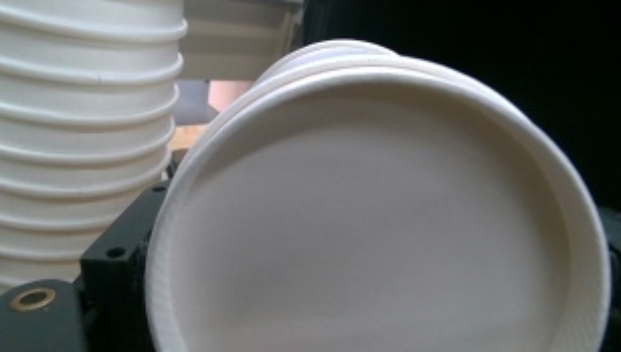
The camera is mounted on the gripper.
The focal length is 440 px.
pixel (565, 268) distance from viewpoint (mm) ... 78
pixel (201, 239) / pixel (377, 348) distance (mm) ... 39
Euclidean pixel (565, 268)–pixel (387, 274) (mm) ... 32
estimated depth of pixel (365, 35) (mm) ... 1588
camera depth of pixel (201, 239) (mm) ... 78
